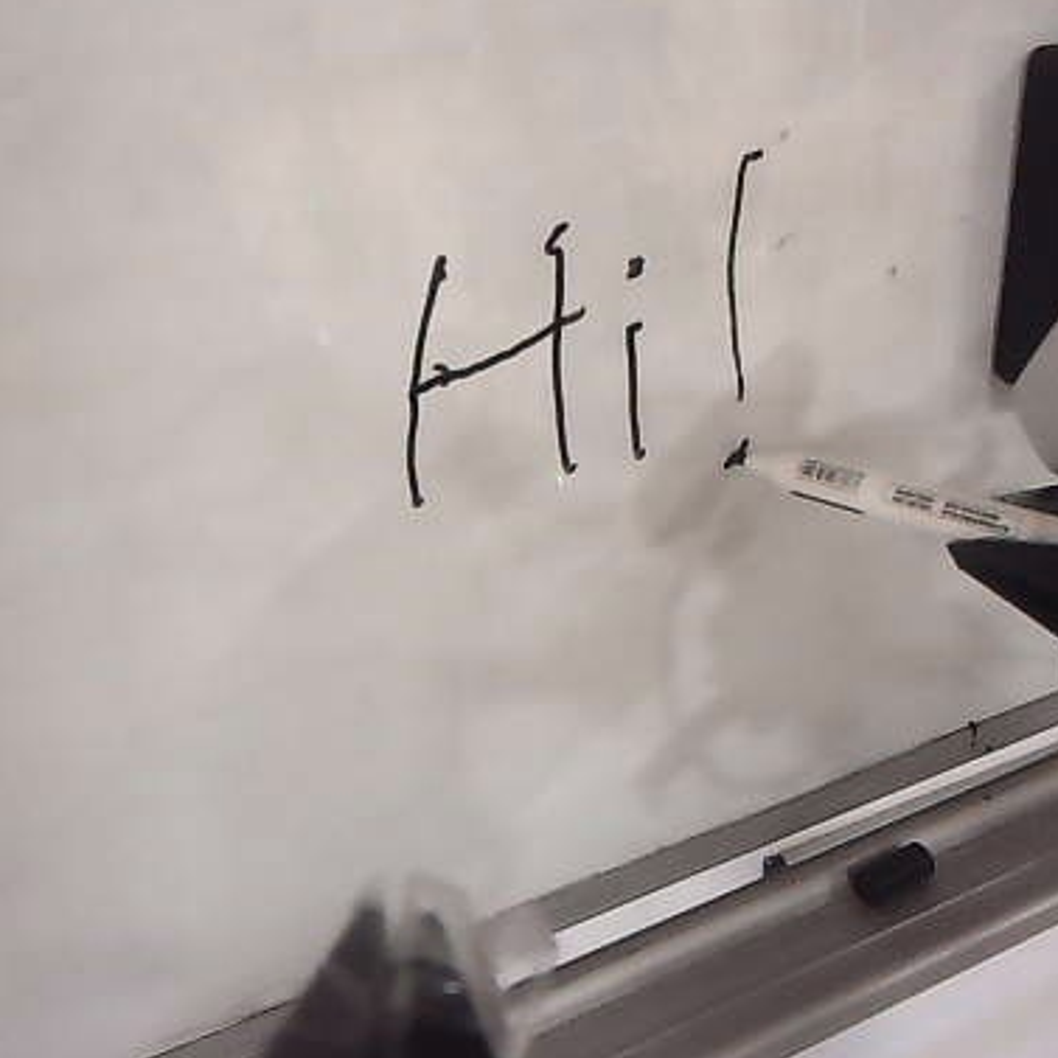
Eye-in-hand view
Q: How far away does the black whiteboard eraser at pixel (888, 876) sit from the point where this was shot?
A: 0.516m
